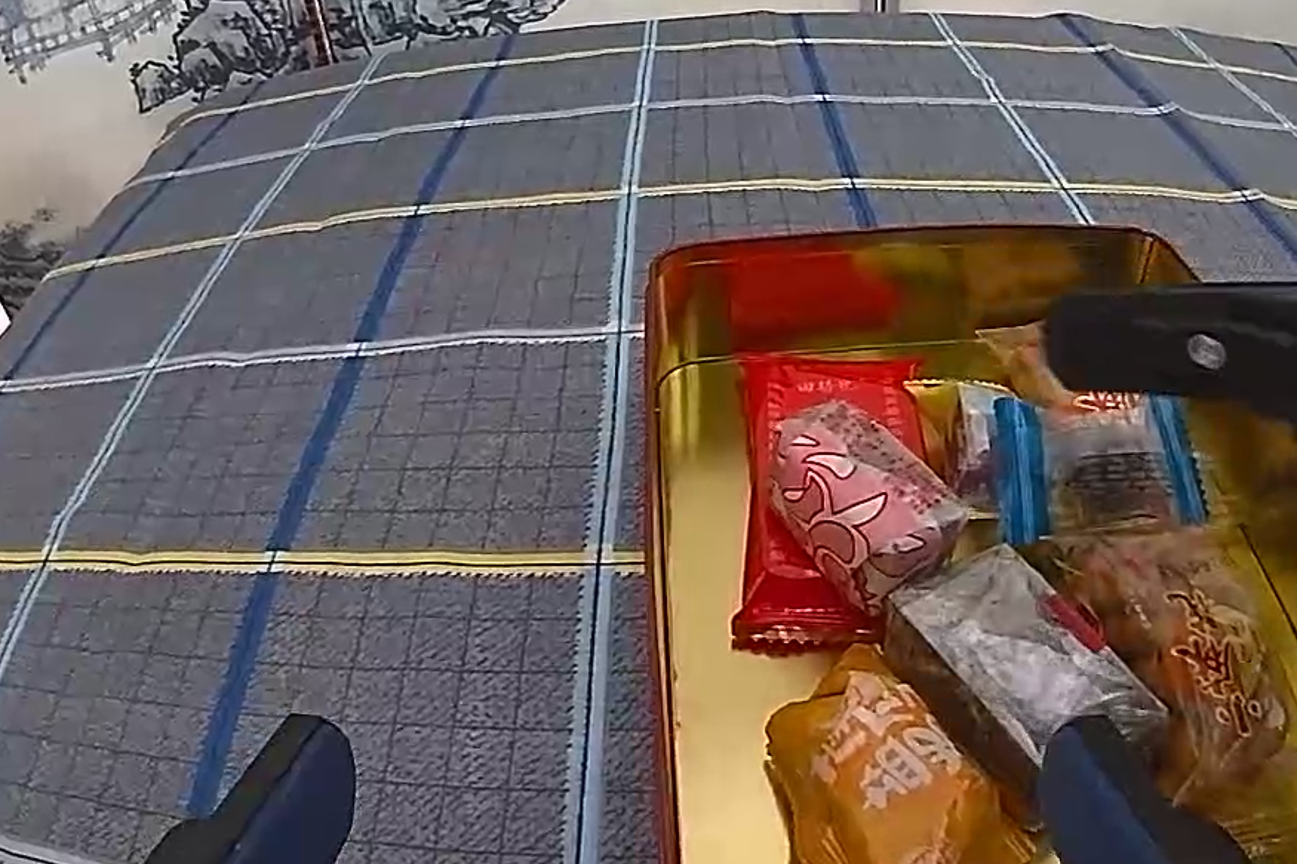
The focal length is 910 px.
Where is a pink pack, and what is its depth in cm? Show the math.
Location: (863, 504)
Edges: (780, 423), (928, 575)
Size in pixels = √((928 − 780)² + (575 − 423)²) = 212 px
Real size ≈ 5.2 cm
Depth = focal length × real size / size in pixels = 910 × 5.2 / 212 = 22.3 cm
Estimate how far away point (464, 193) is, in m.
0.429
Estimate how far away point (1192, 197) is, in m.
0.396
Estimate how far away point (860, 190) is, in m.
0.404
